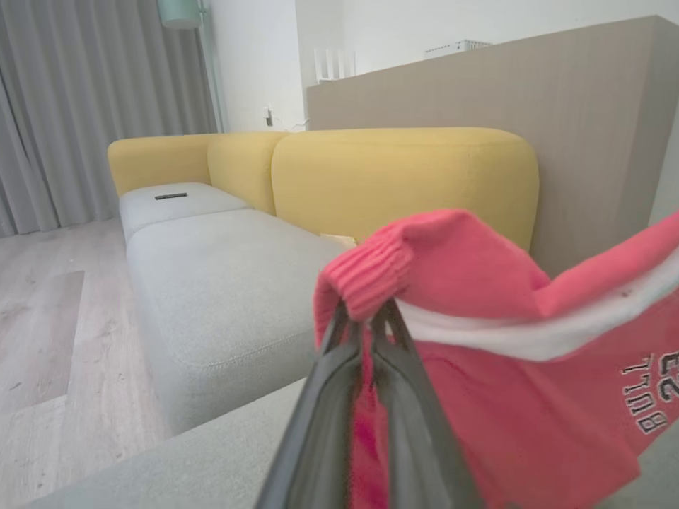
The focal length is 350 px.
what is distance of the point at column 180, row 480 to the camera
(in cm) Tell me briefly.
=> From the lens, the point at column 180, row 480 is about 33.9 cm away.
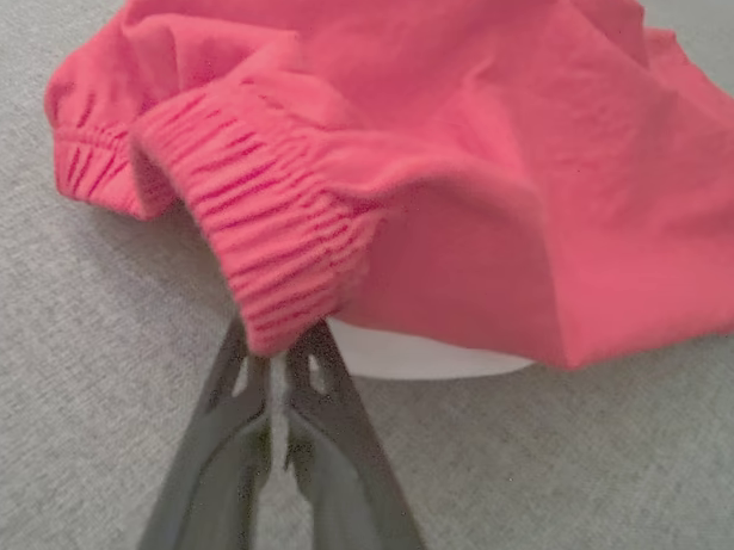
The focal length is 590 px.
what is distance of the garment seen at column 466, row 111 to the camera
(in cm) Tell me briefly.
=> From the lens, the garment seen at column 466, row 111 is about 16.3 cm away.
